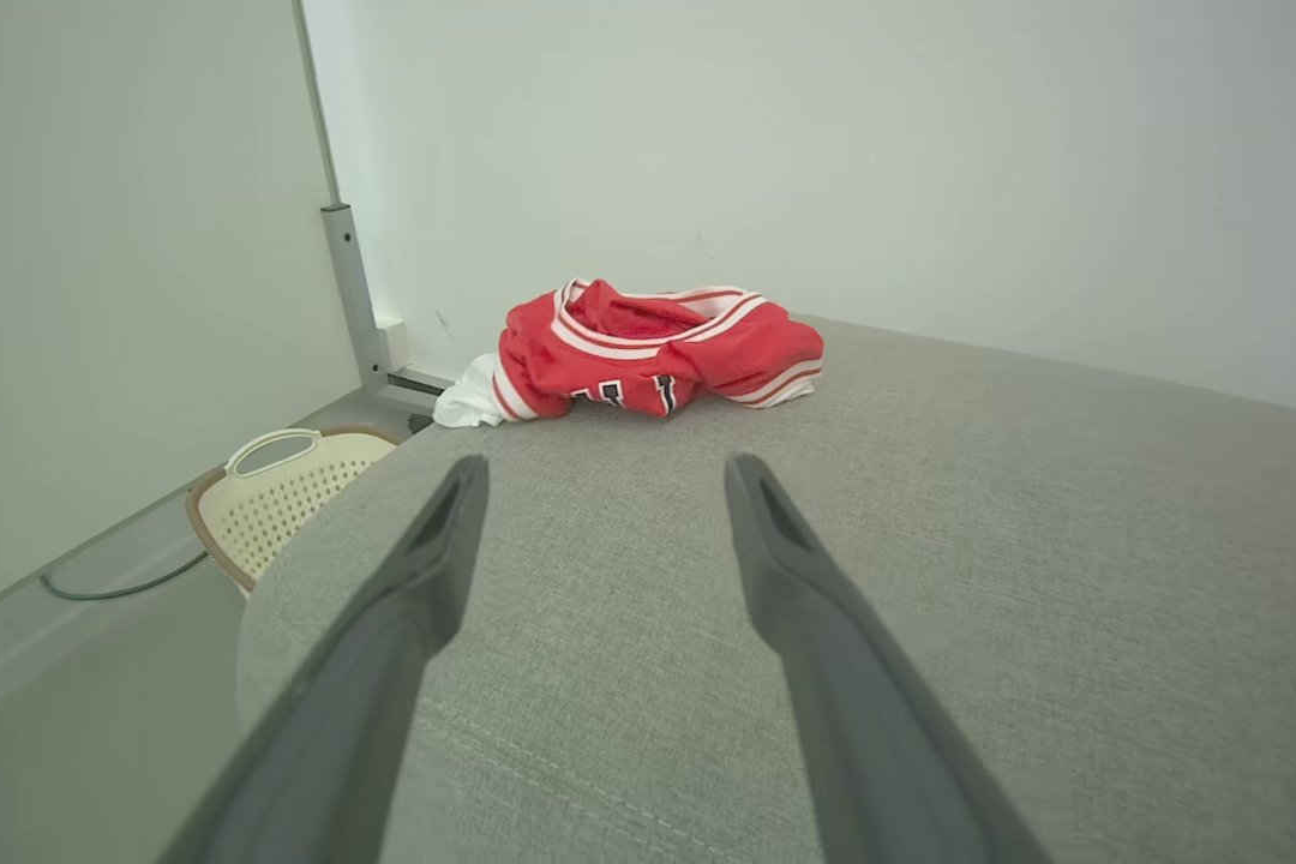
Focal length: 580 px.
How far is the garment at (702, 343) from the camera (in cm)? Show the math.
Real span ≈ 20.7 cm
Endpoints: (496, 354), (820, 338)
Span in pixels = √((820 - 496)² + (354 - 338)²) = 324 px
Depth = focal length · real span / span in pixels = 580 · 20.7 / 324 = 37.1 cm
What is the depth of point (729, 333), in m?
0.368
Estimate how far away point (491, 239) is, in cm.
86.4
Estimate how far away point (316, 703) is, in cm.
6.1
